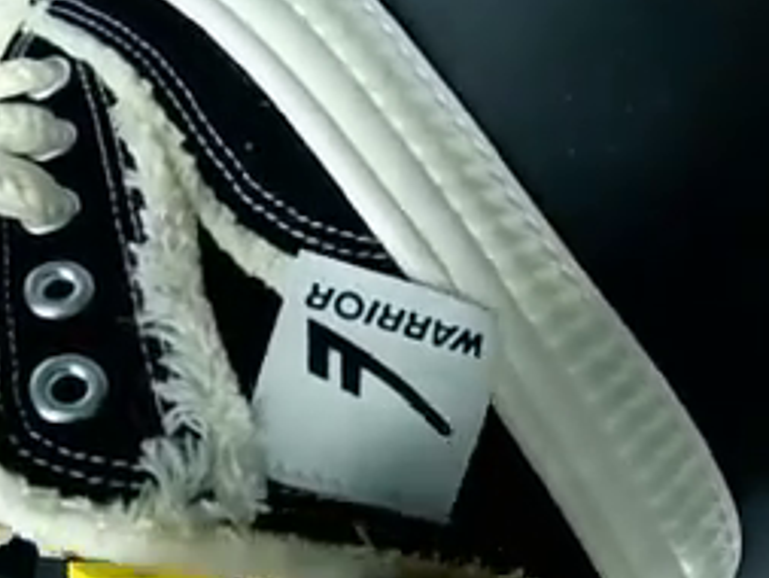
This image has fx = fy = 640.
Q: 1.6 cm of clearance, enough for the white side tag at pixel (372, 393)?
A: no
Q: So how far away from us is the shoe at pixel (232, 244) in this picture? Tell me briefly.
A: The shoe at pixel (232, 244) sits about 10 cm away.
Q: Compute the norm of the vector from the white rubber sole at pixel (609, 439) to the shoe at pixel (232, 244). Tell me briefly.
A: Straight line: 7 cm.
